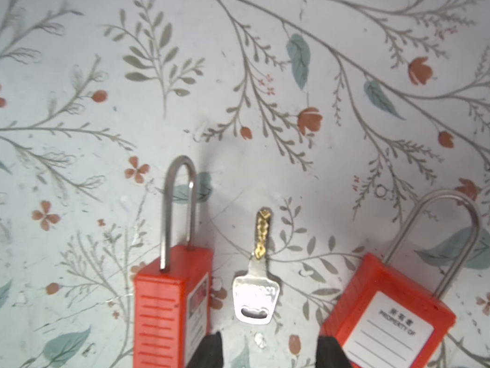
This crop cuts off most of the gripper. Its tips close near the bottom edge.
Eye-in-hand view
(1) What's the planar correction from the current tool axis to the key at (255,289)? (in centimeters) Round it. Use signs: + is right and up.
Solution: (-1, -3)
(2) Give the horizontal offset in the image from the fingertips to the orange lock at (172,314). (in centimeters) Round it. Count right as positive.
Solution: -4
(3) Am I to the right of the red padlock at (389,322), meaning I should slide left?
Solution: No.
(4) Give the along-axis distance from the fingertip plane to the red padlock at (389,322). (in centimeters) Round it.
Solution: 3
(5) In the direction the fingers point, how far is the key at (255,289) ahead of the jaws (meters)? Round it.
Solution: 0.05
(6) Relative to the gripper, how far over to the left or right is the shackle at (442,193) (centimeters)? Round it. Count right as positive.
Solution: +8
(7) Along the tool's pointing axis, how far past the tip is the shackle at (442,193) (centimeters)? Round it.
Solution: 6
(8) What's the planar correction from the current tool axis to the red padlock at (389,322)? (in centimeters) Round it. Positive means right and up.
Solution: (+5, -2)
